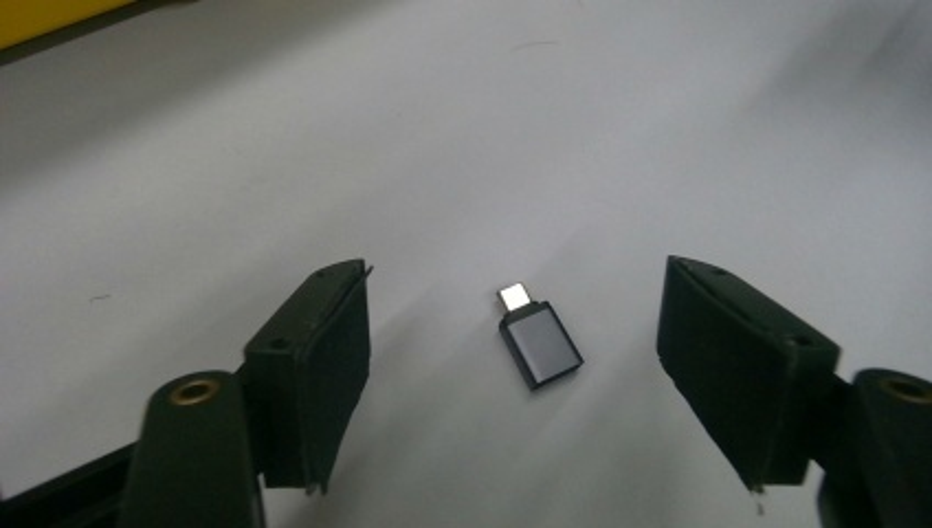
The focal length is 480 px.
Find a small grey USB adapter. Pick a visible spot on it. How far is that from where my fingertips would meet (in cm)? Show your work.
Where the fingertips would meet: pixel (510, 291), depth: about 11.2 cm
Small grey USB adapter: pixel (539, 342), depth: about 11.7 cm
Ahead = object depth - fingertip depth = 11.7 - 11.2 = 0.5 cm
Right of the fingertips: about 0.8 cm
Down from the fingertips: about 1.3 cm
Distance = sqrt(ahead^2 + right^2 + down^2) = sqrt(0.5^2 + 0.8^2 + 1.3^2) = 1.6 cm
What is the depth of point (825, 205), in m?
0.155
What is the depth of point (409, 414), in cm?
11.0
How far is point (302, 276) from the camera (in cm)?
12.5
